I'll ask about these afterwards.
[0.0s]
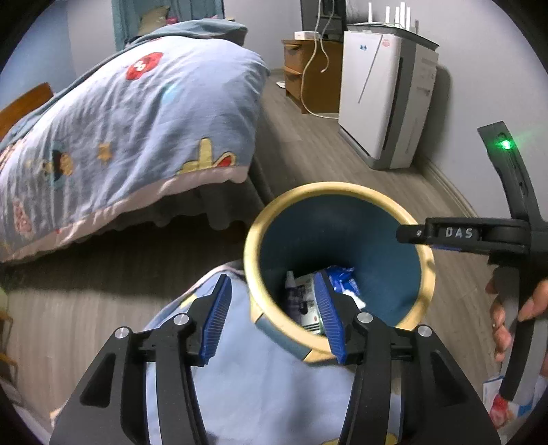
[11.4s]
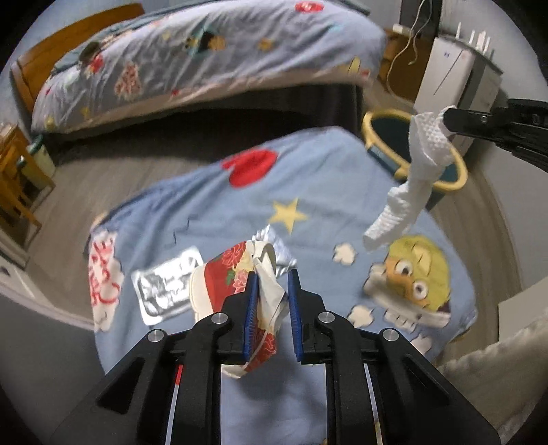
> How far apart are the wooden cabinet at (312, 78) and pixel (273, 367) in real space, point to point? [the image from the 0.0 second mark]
The distance from the wooden cabinet at (312, 78) to pixel (273, 367) is 132.2 centimeters.
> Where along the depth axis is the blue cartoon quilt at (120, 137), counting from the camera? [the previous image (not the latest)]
The camera's distance to the blue cartoon quilt at (120, 137) comes out to 26.3 centimeters.
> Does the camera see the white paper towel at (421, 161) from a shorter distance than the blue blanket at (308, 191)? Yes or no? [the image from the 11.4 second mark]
Yes
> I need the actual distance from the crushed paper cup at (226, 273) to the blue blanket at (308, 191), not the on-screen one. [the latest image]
Going straight from the crushed paper cup at (226, 273) to the blue blanket at (308, 191) covers 20.4 centimeters.
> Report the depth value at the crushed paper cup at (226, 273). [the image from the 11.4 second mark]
From the lens, the crushed paper cup at (226, 273) is about 12.8 centimeters away.
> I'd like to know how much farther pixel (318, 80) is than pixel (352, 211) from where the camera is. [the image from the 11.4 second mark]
Measured from the camera, pixel (318, 80) sits behind pixel (352, 211) by 11.2 centimeters.
